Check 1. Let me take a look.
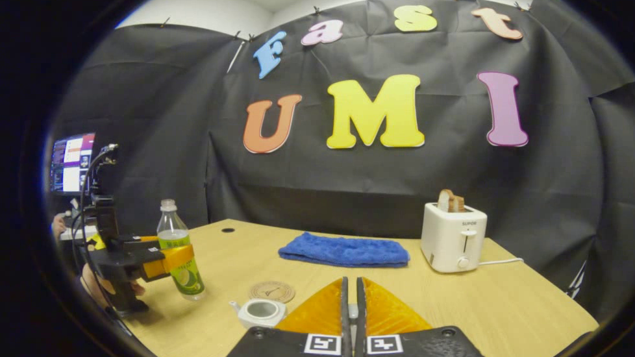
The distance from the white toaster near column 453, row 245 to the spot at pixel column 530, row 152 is 460 mm.
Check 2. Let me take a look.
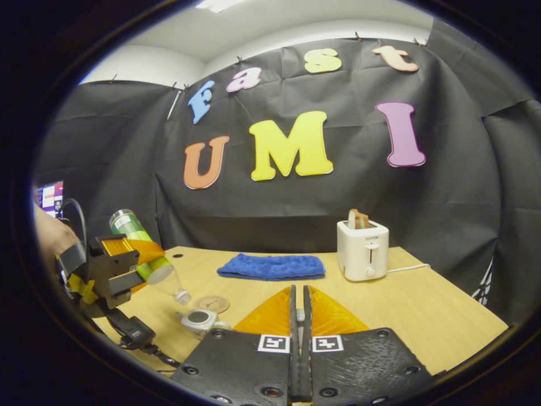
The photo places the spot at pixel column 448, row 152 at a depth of 402 mm.
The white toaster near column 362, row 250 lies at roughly 394 mm from the camera.
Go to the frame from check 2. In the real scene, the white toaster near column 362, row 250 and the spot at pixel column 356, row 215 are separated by 137 mm, point to point.
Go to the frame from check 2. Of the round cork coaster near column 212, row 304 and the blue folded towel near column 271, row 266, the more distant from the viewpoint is the blue folded towel.
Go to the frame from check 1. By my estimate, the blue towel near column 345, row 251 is 546 mm from the camera.
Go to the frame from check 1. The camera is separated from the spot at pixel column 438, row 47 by 566 mm.
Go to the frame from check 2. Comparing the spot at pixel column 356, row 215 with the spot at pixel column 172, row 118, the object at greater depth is the spot at pixel column 172, row 118.
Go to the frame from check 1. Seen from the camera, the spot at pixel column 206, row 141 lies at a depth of 1091 mm.
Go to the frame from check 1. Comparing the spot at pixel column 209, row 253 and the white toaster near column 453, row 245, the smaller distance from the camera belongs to the white toaster near column 453, row 245.
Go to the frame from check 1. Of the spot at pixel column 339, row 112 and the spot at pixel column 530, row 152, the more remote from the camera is the spot at pixel column 339, row 112.
